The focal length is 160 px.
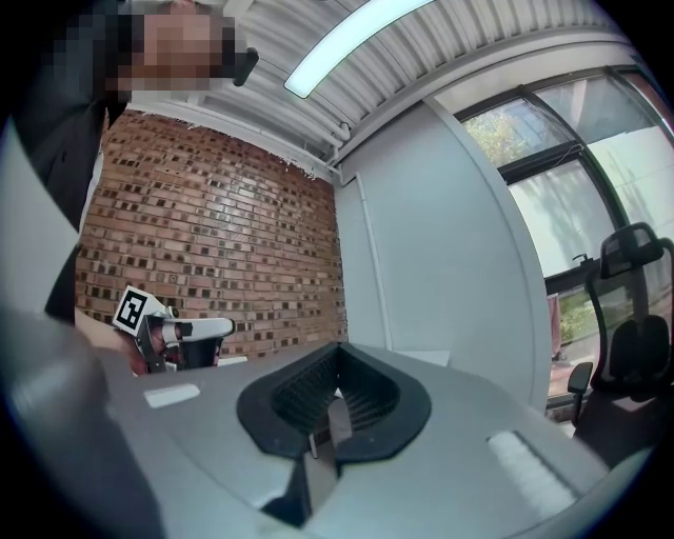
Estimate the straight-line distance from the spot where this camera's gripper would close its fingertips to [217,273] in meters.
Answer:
0.958

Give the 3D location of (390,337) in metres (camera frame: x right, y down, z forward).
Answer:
(0.350, 0.502, 1.034)

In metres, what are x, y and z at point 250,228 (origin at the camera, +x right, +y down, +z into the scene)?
(-0.604, -0.248, 0.972)

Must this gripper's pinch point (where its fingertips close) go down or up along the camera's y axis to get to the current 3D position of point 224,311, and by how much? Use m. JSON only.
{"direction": "down", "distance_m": 0.198}

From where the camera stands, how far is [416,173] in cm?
104.0

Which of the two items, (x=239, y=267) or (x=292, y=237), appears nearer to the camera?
(x=239, y=267)

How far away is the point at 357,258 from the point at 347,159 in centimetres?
121.6

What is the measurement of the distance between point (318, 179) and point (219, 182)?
101.8 centimetres

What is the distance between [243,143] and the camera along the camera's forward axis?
1.048 meters

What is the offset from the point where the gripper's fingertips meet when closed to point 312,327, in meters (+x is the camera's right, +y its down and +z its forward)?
(-0.197, 0.402, 1.004)

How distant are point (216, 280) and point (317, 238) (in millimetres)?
856

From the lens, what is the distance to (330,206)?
1611mm

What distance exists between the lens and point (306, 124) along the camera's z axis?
115.6 centimetres

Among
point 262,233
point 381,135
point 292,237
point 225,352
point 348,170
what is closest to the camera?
point 225,352

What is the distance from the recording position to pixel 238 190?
0.960 m

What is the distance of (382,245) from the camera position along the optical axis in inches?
47.21

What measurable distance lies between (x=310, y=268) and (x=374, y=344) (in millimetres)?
769

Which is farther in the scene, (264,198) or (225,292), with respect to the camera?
(264,198)

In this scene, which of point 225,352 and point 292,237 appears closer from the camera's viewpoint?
point 225,352

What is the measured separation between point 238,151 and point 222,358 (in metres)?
1.492

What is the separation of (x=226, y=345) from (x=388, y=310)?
1.043 meters

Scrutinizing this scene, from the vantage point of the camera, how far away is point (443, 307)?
82.9 cm

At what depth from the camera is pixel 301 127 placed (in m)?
1.398

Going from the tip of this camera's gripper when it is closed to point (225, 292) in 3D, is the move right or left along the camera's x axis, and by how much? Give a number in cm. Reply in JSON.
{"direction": "left", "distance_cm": 64.0}

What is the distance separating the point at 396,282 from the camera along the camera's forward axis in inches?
42.44

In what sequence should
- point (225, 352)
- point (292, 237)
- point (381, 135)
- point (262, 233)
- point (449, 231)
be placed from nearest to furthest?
point (225, 352)
point (449, 231)
point (262, 233)
point (292, 237)
point (381, 135)

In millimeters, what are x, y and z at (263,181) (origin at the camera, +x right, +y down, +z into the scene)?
(-615, -680, 1124)
